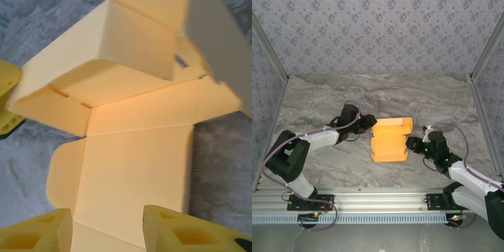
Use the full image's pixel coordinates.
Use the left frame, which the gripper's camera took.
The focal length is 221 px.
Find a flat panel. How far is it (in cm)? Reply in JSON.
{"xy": [134, 168], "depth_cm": 20.9}
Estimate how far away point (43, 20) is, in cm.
51.0
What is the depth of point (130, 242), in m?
0.192
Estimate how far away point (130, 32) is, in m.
0.115
